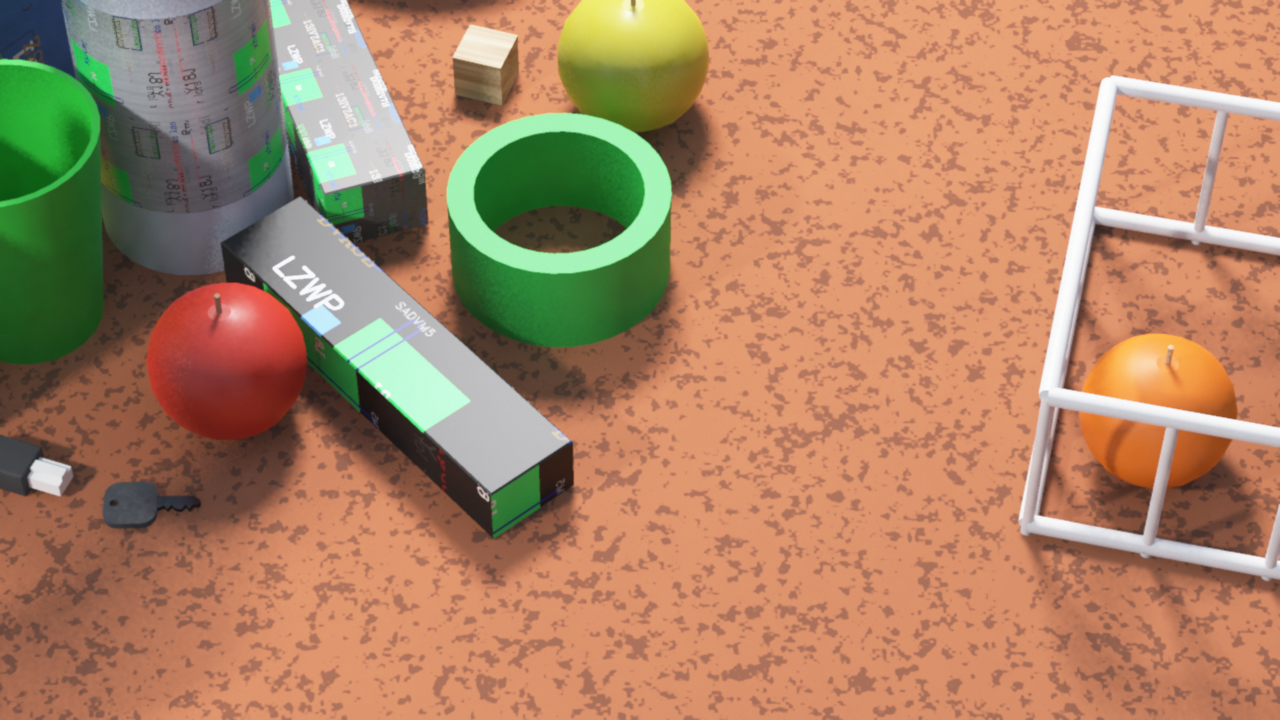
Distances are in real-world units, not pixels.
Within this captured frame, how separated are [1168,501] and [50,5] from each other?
0.560 m

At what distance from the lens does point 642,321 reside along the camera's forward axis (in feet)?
4.328

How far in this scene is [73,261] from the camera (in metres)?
1.261

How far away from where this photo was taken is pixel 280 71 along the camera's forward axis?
1372 millimetres

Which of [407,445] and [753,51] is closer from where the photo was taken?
[407,445]

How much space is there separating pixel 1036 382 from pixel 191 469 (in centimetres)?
36.9

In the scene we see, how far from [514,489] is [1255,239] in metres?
0.368

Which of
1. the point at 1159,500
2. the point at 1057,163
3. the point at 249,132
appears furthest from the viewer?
the point at 1057,163

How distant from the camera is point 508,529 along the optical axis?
1241mm

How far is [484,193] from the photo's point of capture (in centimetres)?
133.0

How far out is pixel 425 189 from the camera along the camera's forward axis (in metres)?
1.340

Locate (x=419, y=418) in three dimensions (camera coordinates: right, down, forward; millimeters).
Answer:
(-93, 25, 1242)

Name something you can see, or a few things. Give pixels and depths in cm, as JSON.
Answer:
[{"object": "cube", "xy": [486, 64], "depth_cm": 139.4}]

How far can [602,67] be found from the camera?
135.3 cm

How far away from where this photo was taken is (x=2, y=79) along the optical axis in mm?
1270

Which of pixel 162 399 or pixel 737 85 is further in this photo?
pixel 737 85

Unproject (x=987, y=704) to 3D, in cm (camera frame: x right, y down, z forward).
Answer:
(13.9, 13.8, 118.3)

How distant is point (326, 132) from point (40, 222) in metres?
0.166
